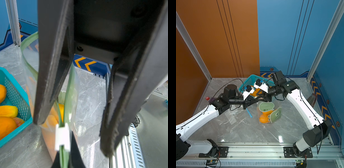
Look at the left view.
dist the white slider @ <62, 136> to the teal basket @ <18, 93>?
310 millimetres
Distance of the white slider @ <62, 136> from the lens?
62 millimetres
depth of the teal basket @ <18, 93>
291 millimetres
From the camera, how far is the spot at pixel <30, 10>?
536 millimetres
